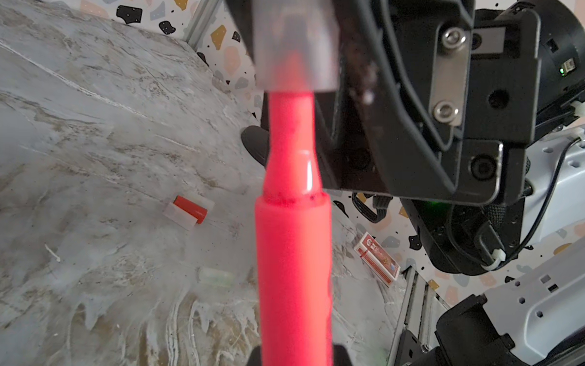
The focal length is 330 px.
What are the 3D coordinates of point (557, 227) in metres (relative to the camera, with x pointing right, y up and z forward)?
(0.198, -0.031, 0.237)

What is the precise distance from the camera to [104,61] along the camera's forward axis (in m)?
0.51

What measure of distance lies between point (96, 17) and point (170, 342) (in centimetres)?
55.9

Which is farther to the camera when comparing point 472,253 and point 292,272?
point 472,253

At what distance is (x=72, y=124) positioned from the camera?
0.38 metres

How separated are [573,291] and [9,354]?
45.7 centimetres

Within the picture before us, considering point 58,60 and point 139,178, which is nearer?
point 139,178

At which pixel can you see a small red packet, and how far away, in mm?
(375, 257), 579 mm

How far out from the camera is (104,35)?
0.56 meters

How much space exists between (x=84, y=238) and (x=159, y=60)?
16.83 inches

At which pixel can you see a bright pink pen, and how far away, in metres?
(292,279), 0.061 metres

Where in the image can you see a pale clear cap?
[217, 276]

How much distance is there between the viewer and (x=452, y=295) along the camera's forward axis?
675 mm

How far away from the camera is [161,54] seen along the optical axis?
652 mm

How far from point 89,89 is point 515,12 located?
47.7 centimetres

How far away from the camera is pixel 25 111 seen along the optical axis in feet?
1.15

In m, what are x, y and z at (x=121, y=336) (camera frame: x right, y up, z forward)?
(-0.132, -0.111, 0.260)

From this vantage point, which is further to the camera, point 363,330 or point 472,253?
point 363,330

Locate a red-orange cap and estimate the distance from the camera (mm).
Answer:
[190, 209], 383 mm

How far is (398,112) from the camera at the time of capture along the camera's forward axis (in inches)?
2.86

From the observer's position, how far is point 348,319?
1.459 ft
